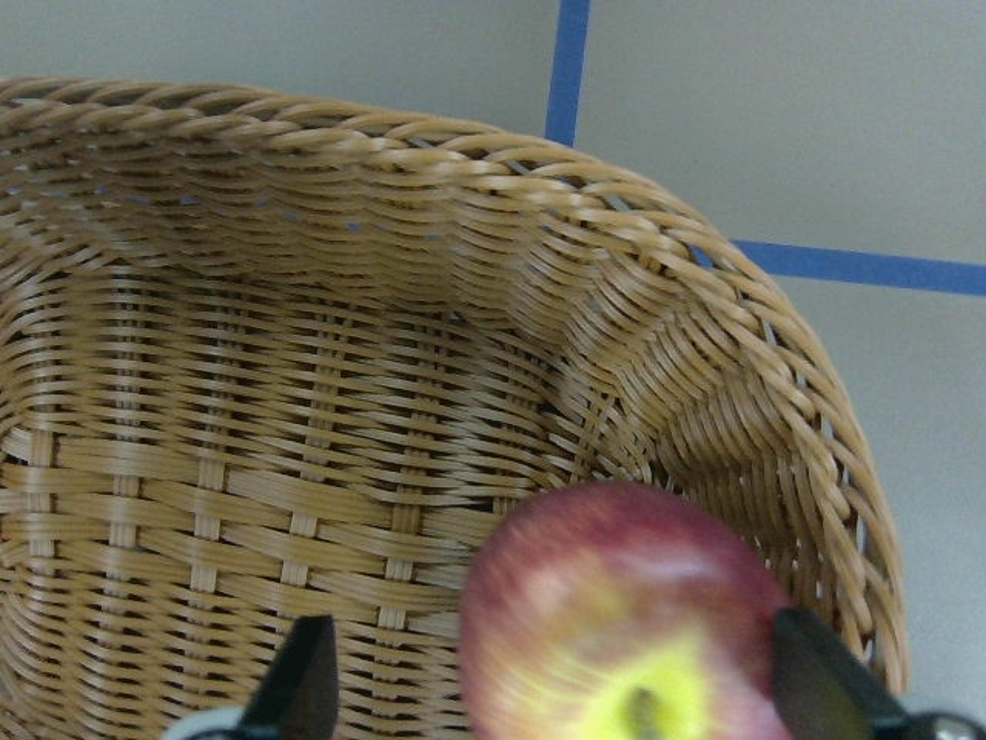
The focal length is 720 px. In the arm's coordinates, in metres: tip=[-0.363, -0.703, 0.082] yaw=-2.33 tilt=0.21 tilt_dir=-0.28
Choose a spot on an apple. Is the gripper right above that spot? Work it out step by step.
Apple: at (618, 609)
Going straight down, the gripper lands at: (549, 621)
Gap right in the picture ≈ 0.016 m
Gap up in the picture ≈ 0.003 m
Picture right, in the arm's axes = (cos(yaw), sin(yaw)) = (cos(-2.33), sin(-2.33)) = (-0.688, -0.725)
Picture up, in the arm's axes = (-sin(yaw), cos(yaw)) = (0.725, -0.688)
Move = gap right · picture right + gap up · picture up = 0.016 · (-0.688, -0.725) + 0.003 · (0.725, -0.688) = (-0.009, -0.014) m
New position = tip + move = (-0.363, -0.703) + (-0.009, -0.014) = (-0.372, -0.717) m
Distance to move = √((-0.009)² + (-0.014)²) = 0.017 m
Lined up (within 0.02 m)? 0.017 < 0.02, so yes
